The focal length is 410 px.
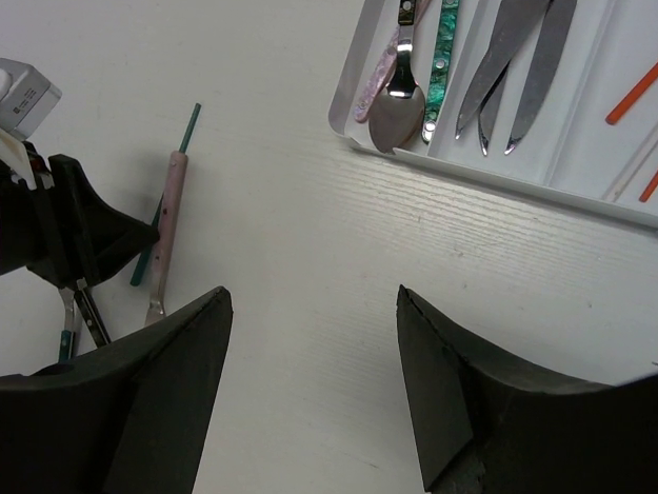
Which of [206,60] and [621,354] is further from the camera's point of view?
[206,60]

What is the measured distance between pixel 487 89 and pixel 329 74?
13.0 cm

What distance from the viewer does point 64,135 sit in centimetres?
45.4

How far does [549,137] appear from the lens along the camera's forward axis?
285 mm

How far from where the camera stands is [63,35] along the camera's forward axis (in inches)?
18.13

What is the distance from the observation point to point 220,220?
1.245 feet

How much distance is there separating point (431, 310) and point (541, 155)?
22.2cm

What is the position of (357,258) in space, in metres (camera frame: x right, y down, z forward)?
(0.023, 0.009, 0.334)

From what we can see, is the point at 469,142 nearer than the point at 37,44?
Yes

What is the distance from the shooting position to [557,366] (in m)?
0.281

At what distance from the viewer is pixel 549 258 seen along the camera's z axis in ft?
0.937

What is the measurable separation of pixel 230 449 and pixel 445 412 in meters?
0.335

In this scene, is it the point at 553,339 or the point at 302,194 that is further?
the point at 302,194

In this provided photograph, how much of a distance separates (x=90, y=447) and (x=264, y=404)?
0.313 meters

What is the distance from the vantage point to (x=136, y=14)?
16.71 inches

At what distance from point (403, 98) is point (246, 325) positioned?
0.753ft

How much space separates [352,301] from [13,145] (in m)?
0.254

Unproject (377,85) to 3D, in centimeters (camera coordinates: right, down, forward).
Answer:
(3.8, -12.7, 32.5)

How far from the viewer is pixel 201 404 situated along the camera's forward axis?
0.116 meters

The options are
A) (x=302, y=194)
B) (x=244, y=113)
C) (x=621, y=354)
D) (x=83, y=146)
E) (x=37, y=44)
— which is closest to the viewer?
(x=621, y=354)

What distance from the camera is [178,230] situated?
0.395m

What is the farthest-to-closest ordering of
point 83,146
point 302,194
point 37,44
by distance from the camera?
point 37,44 > point 83,146 > point 302,194

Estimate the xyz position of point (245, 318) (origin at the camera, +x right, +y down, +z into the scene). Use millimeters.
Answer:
(-74, 64, 366)
